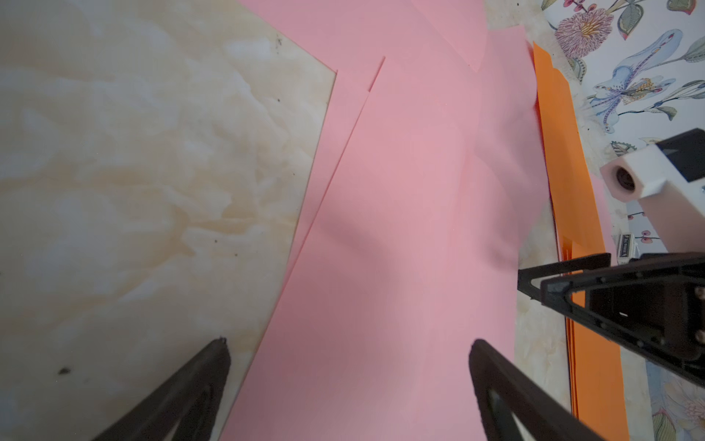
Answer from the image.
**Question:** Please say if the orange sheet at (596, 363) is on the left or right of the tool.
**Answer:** right

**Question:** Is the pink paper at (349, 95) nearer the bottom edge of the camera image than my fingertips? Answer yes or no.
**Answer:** no

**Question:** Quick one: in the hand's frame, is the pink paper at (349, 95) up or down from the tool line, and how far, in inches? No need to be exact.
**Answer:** 3 in up

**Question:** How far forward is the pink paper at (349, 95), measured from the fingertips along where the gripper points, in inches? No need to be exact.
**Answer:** approx. 4 in

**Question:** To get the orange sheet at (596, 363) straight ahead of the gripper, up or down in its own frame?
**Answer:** down

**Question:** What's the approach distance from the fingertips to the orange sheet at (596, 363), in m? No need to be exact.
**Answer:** approx. 0.14 m

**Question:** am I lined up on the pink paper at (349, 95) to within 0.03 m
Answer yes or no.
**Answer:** no

